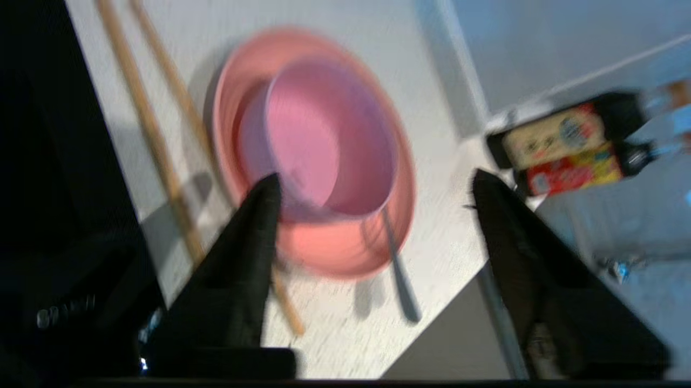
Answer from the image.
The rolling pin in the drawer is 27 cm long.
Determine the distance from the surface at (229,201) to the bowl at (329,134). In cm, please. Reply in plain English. The 3D distance between the surface at (229,201) and the bowl at (329,134) comes to 9.5 cm.
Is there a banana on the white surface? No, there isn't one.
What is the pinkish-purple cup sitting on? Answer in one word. Plate
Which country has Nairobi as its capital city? Nairobi is the capital of Kenya.
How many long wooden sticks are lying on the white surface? There are two long wooden sticks.
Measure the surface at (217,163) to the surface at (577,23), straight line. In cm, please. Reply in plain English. distance from the surface at (217,163) to the surface at (577,23) is roughly 38.6 cm
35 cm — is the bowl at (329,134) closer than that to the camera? Yes
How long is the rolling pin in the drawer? The rolling pin is 27 cm long.
